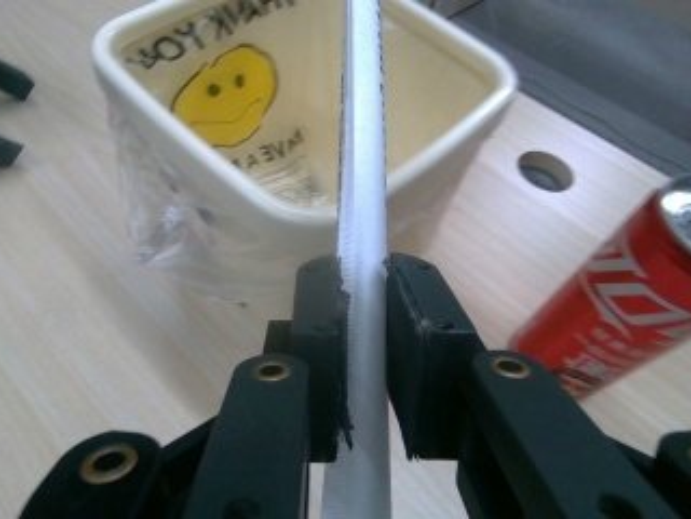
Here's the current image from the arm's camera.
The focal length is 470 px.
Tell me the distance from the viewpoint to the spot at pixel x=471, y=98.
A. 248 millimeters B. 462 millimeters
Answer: A. 248 millimeters
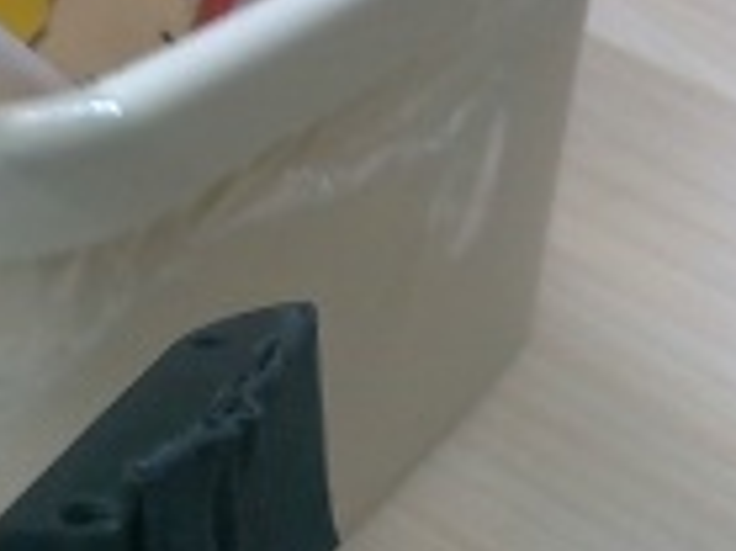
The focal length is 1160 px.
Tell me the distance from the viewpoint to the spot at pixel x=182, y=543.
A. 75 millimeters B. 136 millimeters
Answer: A. 75 millimeters
